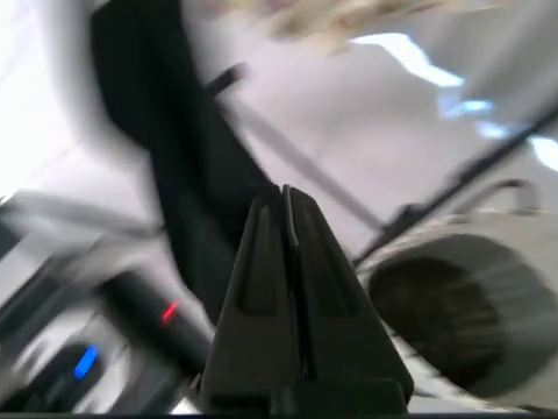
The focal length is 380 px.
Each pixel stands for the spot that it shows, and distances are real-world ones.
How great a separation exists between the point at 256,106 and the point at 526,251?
0.828 m

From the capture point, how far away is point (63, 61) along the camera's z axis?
1.184 metres

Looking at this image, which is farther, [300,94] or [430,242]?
[300,94]

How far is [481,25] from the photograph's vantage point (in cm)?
122.2

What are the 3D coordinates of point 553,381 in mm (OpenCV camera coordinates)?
(471, 295, 676)

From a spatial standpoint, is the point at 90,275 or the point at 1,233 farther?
the point at 90,275

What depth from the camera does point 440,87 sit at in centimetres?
133.9

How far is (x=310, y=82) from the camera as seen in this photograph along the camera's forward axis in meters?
1.283

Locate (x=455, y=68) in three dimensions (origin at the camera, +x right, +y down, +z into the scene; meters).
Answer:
(0.611, -0.492, 1.353)

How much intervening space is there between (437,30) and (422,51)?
0.264 feet

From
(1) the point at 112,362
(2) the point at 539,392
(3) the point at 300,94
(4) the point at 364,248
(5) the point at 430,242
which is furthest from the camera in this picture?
(3) the point at 300,94

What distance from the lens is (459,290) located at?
3.223ft

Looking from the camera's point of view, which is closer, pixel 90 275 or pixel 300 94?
pixel 90 275

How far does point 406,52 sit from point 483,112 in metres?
0.334

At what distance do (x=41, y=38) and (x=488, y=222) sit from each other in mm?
1421

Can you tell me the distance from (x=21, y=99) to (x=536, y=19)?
5.000 feet

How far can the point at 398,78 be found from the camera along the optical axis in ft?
4.369

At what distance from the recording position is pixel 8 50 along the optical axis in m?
1.169

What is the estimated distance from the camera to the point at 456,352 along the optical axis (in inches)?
38.34

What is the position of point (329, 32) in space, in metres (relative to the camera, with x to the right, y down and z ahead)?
(0.081, -0.288, 0.616)

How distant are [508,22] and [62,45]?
1.404 m

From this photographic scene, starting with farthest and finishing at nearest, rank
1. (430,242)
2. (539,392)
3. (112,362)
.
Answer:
(430,242) → (539,392) → (112,362)

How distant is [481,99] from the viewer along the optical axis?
1.318 m
